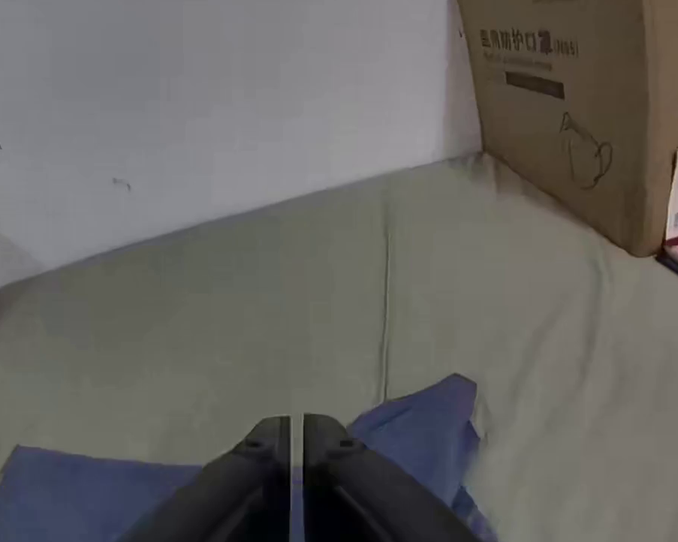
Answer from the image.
- How far does the surface at (x=580, y=91) lie from the point of view of this shot in inches?
= 22.4
- Distance from camera to the surface at (x=483, y=97): does it exceed 50 inches? True or false?
= False.
- How far apart are the surface at (x=483, y=97) and the surface at (x=580, y=91) in real space, point to point in inches?
= 16.0
- What's the distance from my viewpoint to the surface at (x=314, y=207) in inches?
= 37.7
- What is the depth value of the surface at (x=275, y=171) in inches?
= 40.4
- What depth would a depth sensor at the camera report for the surface at (x=115, y=162) in inches?
= 37.5
- 59 inches: is the surface at (x=141, y=182) farther than that from the camera? True or false?
= False.
